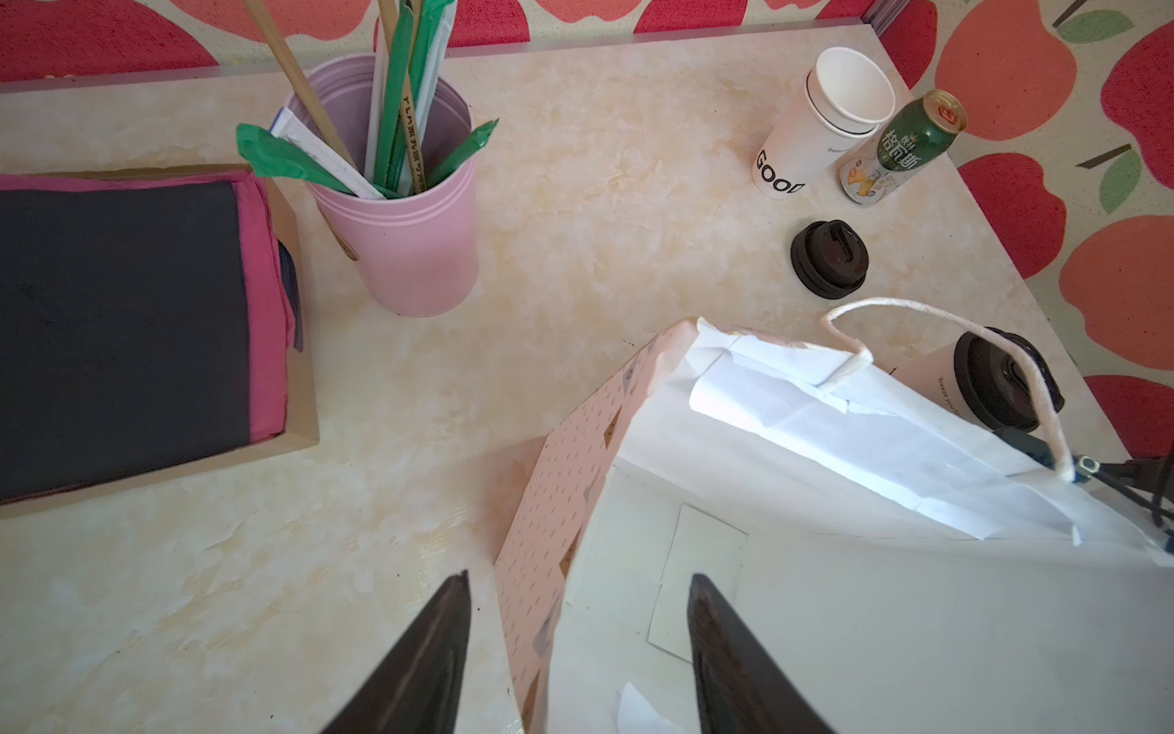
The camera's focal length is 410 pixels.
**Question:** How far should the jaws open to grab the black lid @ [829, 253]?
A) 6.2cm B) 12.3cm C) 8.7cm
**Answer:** C

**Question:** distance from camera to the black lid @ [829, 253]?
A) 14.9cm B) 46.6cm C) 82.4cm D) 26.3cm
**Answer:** B

